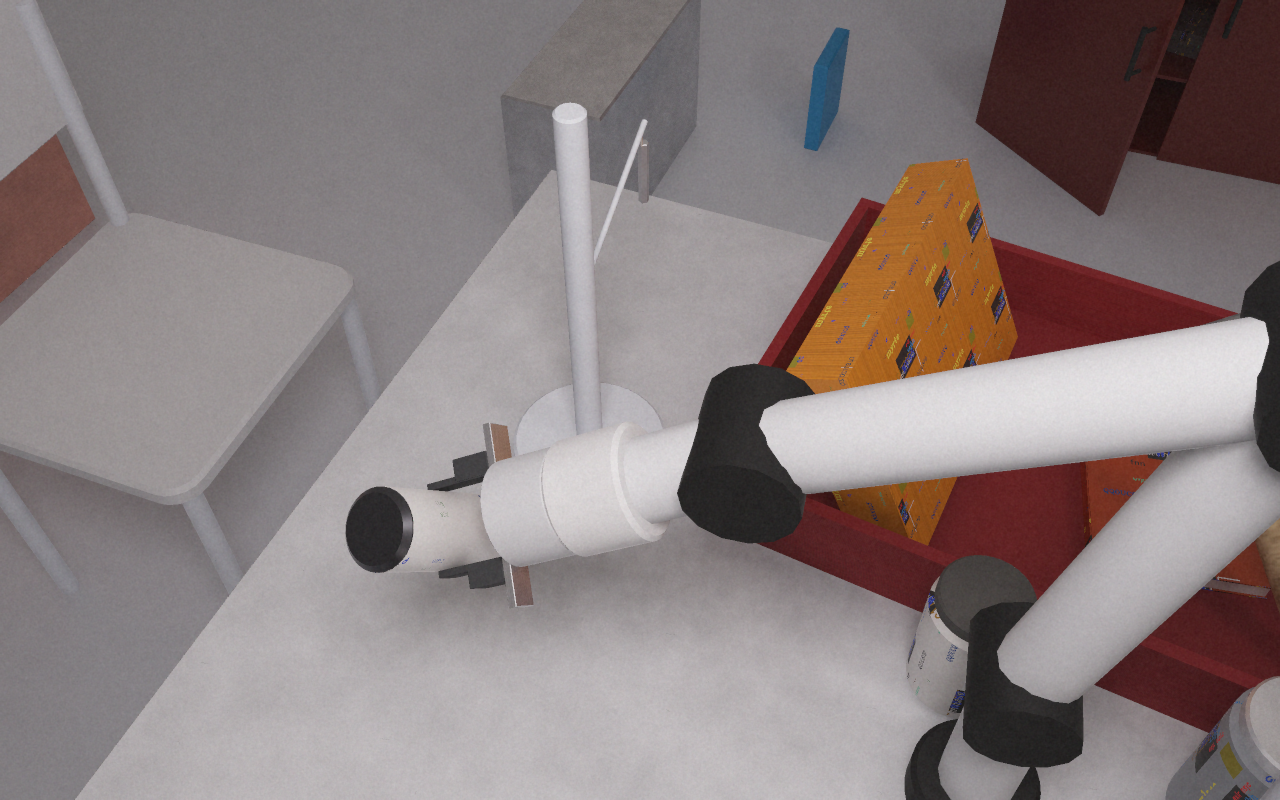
> For this image, determine the depth of the can seen at <416, 530>. Give it in centimeters. A rough figure will do.
70 centimeters.
> Verify: the spot at pixel <91, 28> has smaller depth from the camera than the spot at pixel <836, 579>. Yes or no?
No.
> Tell me the distance from the viewpoint to the spot at pixel <1057, 340>. Give it in centimeters. A rough figure will do.
117 centimeters.
> Where along the depth axis is the spot at pixel <832, 443>, counting from the camera? Give it in centimeters. A rough figure will do.
61 centimeters.
> What's the depth to the spot at pixel <1021, 652>? Give it in centimeters. A rough figure will do.
68 centimeters.
> How far does the spot at pixel <1185, 164> lie from the point of view of this shot? Give it in centimeters. A rough figure will do.
254 centimeters.
